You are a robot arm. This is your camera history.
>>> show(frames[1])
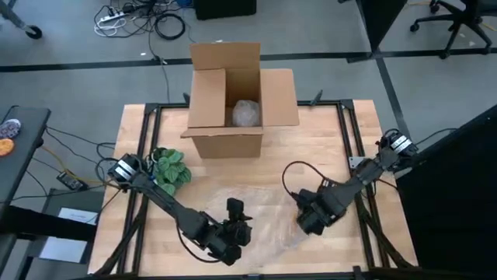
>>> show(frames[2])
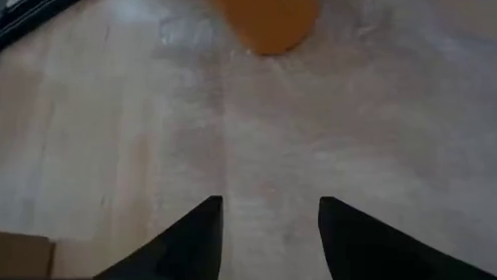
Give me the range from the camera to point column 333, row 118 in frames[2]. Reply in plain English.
Roughly 244 millimetres.

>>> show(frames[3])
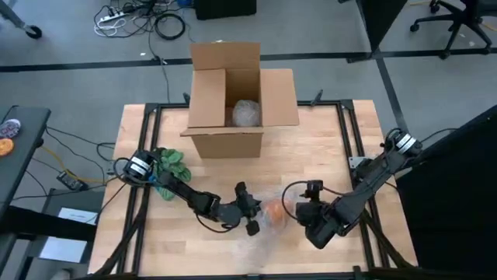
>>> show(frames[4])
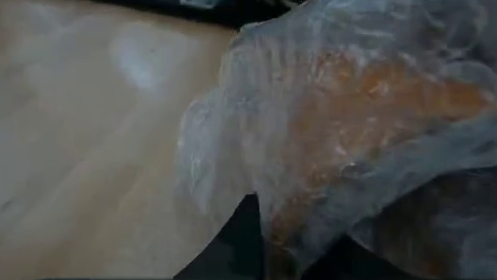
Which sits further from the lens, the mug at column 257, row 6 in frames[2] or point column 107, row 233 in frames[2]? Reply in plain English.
Probably point column 107, row 233 in frames[2].

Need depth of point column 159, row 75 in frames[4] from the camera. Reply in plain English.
Maybe 341 millimetres.

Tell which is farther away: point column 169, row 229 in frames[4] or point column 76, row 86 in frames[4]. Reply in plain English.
Point column 76, row 86 in frames[4], it's more distant.

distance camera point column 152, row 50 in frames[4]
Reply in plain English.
It's about 385 millimetres away.

